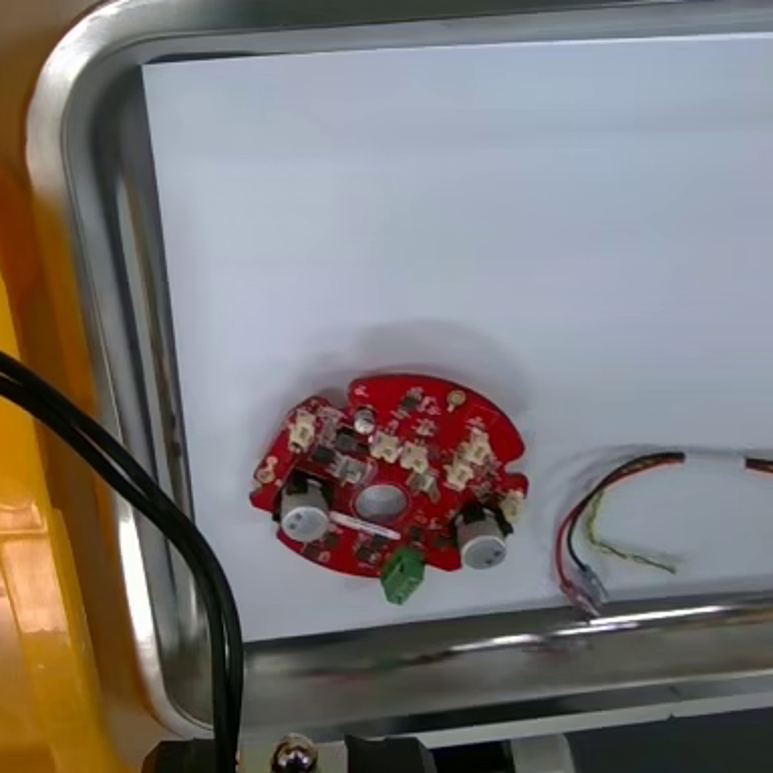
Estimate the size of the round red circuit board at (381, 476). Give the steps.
True size ≈ 9.2 cm
Opposite edges: (254, 476), (522, 476)
Size in the image = 522 - 254 = 268 px
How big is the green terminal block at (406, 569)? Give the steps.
True size ≈ 1.8 cm
Opposite edges: (385, 591), (421, 555)
Size in the image = sqrt((421 - 385)^2 + (591 - 555)^2) = 51 px
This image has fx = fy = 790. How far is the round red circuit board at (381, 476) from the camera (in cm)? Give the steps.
Distance = focal length * true size / size in the image = 790 * 9.2 / 268 = 27.1 cm
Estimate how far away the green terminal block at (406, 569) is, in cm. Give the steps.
Distance = focal length * true size / size in the image = 790 * 1.8 / 51 = 27.9 cm
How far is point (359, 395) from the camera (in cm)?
25.1
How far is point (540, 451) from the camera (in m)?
0.28
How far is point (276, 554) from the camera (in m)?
0.29
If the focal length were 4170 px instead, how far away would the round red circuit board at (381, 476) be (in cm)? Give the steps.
Distance = focal length * true size / size in the image = 4170 * 9.2 / 268 = 143.1 cm
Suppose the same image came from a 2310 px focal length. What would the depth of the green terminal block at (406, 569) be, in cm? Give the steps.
Distance = focal length * true size / size in the image = 2310 * 1.8 / 51 = 81.5 cm
